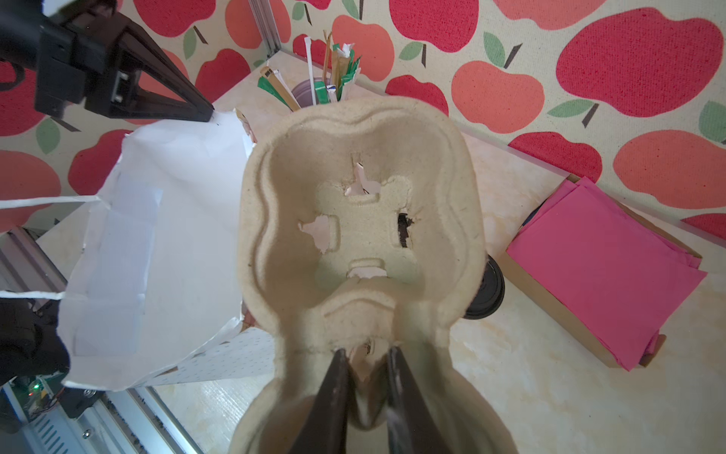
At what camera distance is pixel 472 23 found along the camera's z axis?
1.545 feet

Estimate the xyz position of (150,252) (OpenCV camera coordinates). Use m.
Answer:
(-0.204, 0.032, 0.240)

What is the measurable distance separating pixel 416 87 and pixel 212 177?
52.2 cm

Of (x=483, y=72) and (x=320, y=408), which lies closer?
(x=320, y=408)

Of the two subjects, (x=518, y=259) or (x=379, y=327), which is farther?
(x=518, y=259)

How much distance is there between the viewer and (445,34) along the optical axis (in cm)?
51.0

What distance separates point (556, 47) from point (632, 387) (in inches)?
19.70

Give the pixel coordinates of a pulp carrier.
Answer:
(362, 221)

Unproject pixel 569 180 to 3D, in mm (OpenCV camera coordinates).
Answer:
(363, -59, 455)

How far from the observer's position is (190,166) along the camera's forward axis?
27.8 centimetres

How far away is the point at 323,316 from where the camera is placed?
96mm

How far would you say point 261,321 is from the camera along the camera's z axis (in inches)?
3.58

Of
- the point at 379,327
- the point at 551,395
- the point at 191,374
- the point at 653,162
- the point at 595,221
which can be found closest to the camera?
the point at 379,327

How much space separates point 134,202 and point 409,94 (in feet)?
1.966

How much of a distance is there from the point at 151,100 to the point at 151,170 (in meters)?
0.064

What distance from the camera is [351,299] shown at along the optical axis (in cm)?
9.8

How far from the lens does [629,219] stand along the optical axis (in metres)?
0.422

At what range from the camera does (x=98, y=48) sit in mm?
178
